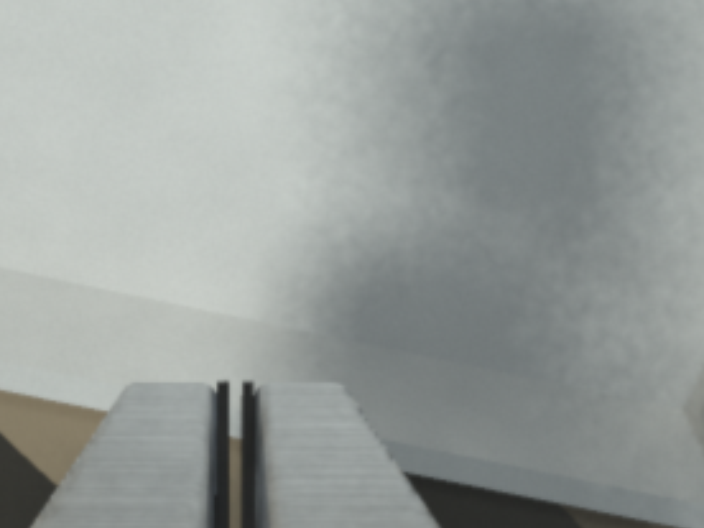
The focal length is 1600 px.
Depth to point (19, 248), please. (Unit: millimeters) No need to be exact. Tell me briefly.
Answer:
About 285 mm from the camera.
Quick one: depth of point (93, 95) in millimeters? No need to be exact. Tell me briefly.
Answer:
Depth: 267 mm.
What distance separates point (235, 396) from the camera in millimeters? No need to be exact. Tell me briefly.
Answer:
277 mm from the camera.
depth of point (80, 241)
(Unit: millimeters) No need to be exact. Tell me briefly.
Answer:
284 mm or so.
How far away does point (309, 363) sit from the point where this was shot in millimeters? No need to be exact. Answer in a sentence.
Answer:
The camera is 290 mm from point (309, 363).
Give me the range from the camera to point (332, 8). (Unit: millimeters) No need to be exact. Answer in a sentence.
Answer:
Point (332, 8) sits about 259 mm away.
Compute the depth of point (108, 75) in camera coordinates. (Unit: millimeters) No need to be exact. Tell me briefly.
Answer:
Depth: 265 mm.
